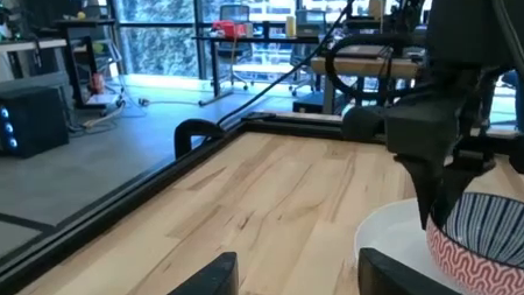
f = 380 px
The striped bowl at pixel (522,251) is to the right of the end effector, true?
yes
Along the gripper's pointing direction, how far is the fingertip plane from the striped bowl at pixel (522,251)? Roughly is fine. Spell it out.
twenty-two centimetres
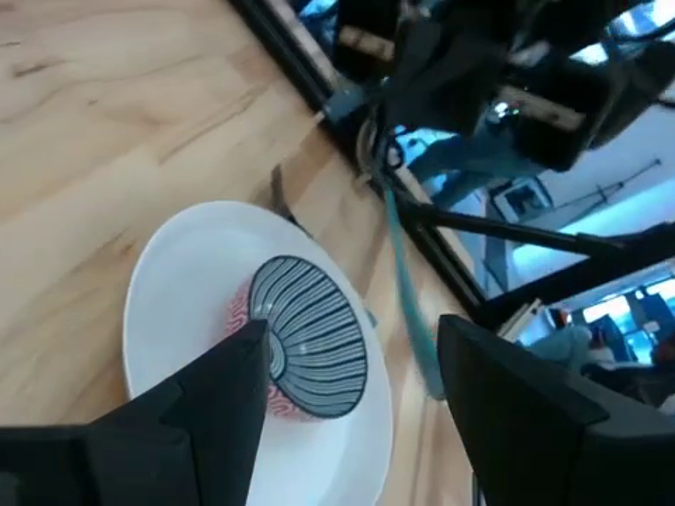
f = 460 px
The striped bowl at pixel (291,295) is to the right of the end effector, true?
no
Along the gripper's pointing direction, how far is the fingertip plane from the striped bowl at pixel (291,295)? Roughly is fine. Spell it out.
twenty-four centimetres
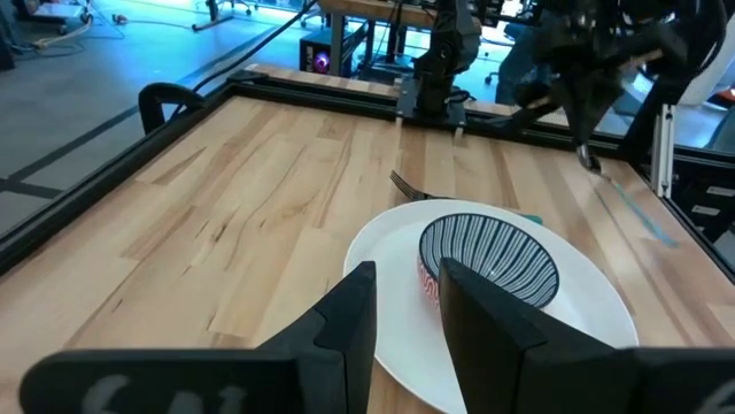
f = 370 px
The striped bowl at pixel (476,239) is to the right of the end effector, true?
yes
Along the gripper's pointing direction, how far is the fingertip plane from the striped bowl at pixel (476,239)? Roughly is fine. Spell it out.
twenty-four centimetres
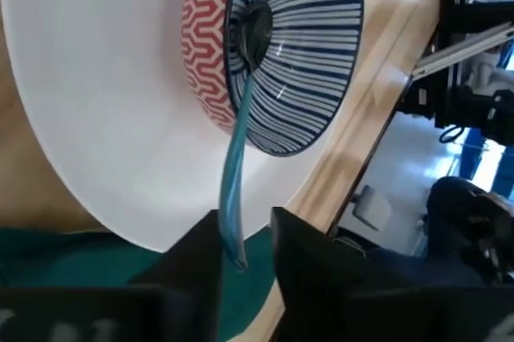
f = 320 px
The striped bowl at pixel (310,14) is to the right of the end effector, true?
yes
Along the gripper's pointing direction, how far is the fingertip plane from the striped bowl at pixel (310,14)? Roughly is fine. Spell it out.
twelve centimetres
